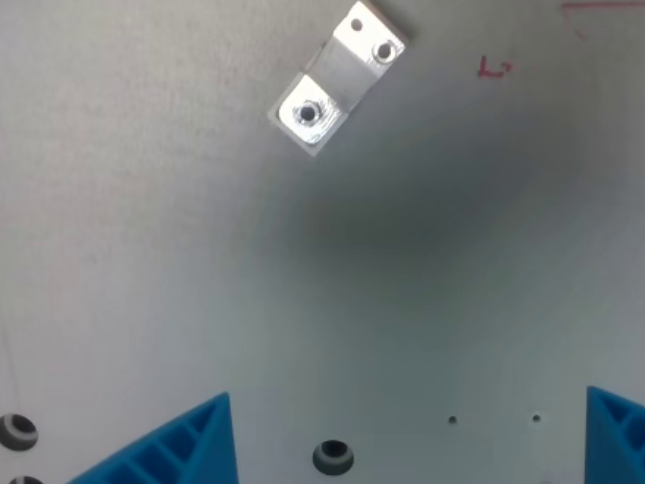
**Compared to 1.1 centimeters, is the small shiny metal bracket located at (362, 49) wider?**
Yes

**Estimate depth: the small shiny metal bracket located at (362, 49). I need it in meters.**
Estimated at 0.319 meters.

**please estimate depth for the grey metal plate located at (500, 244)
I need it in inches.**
Maybe 14.0 inches.

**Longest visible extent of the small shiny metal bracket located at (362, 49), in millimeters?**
It comes to about 53 millimeters.

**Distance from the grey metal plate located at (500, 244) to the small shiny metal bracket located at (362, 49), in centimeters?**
They're about 9.2 centimeters apart.

